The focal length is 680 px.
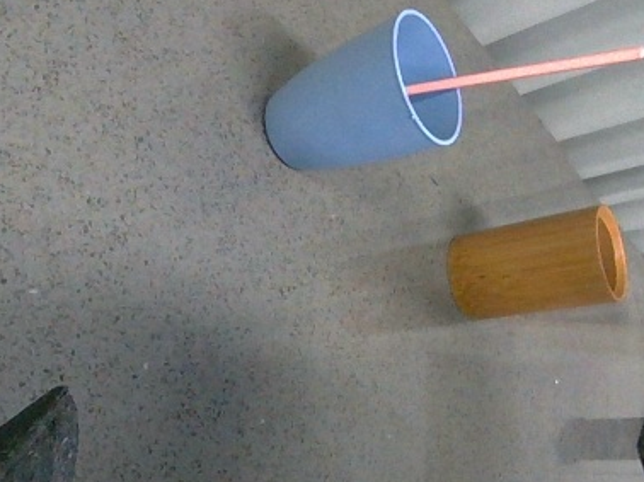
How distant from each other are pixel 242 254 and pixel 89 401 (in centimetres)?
13.1

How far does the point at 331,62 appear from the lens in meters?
0.397

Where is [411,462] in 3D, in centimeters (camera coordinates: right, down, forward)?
(6.5, 16.1, 48.8)

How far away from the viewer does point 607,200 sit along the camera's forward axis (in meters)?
1.096

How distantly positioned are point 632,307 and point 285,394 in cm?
92.9

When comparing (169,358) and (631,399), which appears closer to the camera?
(169,358)

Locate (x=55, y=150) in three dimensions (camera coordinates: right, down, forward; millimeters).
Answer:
(-119, -40, 301)

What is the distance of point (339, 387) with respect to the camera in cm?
43.6

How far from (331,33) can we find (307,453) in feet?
1.012

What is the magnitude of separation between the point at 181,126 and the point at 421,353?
0.885 feet

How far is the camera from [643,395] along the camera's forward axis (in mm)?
1091

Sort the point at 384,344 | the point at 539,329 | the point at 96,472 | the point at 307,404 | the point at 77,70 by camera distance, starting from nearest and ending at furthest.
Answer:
the point at 96,472 → the point at 77,70 → the point at 307,404 → the point at 384,344 → the point at 539,329

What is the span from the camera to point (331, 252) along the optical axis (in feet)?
1.515

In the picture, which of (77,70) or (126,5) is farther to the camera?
(126,5)

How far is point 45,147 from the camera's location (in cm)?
29.7

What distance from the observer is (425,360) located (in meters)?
0.533

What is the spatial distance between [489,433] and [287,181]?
317 mm

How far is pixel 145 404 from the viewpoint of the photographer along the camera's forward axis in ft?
1.016

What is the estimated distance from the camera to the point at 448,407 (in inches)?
21.68

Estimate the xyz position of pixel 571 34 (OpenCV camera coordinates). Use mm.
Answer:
(270, -223, 765)

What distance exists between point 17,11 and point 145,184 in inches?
3.76

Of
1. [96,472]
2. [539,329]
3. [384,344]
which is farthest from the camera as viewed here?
[539,329]
